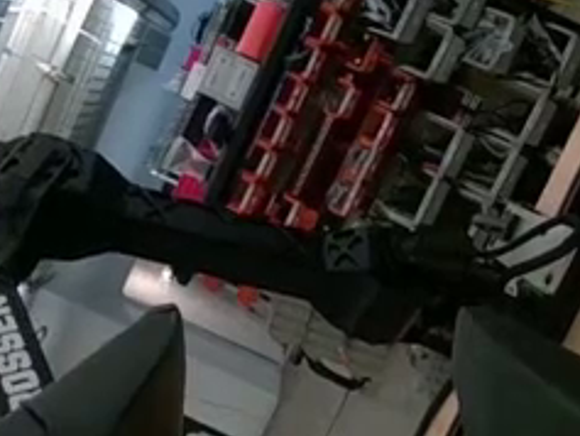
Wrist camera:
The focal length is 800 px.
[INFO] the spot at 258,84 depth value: 86in
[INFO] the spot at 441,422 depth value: 29in
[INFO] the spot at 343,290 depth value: 23in
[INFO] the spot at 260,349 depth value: 225in
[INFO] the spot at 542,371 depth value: 3in
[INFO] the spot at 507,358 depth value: 4in
